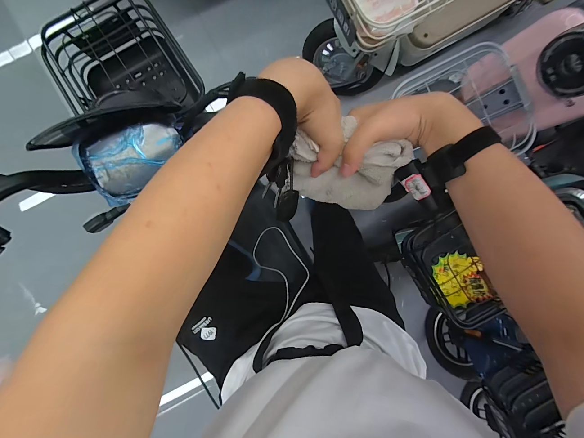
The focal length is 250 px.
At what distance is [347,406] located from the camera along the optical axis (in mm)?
247

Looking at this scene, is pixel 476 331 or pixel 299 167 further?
pixel 476 331

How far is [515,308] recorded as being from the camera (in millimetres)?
242

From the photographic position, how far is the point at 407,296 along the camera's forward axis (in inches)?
56.54

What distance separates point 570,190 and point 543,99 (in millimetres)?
257

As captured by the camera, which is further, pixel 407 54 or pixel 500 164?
pixel 407 54

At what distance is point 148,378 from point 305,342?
28.1 centimetres

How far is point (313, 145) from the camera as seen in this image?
289 mm

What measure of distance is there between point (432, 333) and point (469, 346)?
7.41 inches

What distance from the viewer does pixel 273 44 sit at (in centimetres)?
137.5

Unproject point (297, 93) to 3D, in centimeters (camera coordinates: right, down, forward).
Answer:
(0.4, -10.3, 20.7)

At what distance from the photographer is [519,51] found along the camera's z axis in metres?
0.65

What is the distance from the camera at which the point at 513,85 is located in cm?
64.0

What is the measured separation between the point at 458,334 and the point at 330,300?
106.1 centimetres

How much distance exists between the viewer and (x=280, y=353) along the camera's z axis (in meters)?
0.37

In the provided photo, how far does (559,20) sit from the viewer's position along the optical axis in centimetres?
57.6

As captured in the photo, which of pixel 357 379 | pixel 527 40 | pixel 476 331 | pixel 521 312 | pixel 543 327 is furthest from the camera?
pixel 476 331

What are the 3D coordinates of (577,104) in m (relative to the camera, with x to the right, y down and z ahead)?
(0.670, -0.269, 0.595)

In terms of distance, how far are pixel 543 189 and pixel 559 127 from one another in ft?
4.71

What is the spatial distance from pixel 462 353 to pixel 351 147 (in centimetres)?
129.8

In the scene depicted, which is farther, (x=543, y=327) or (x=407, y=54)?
(x=407, y=54)

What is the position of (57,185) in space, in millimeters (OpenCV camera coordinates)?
(-330, -47, 356)

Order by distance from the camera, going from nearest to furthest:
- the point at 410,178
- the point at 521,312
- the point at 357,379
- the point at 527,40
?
the point at 521,312, the point at 357,379, the point at 410,178, the point at 527,40
